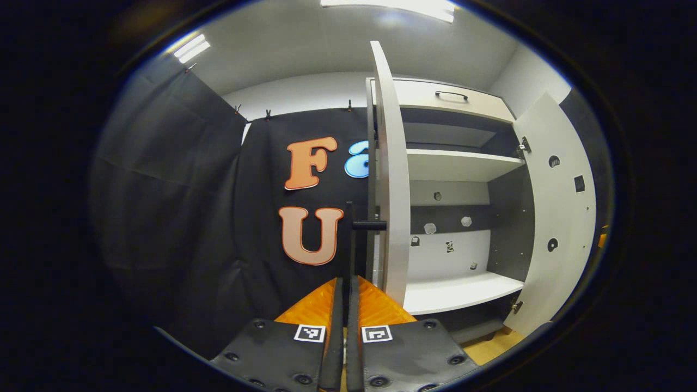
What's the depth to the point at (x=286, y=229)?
228 millimetres

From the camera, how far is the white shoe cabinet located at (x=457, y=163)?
147 millimetres

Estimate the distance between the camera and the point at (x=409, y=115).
151 millimetres

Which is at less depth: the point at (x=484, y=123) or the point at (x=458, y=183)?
the point at (x=484, y=123)

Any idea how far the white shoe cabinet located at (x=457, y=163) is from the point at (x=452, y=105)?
66 millimetres

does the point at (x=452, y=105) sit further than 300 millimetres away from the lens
no

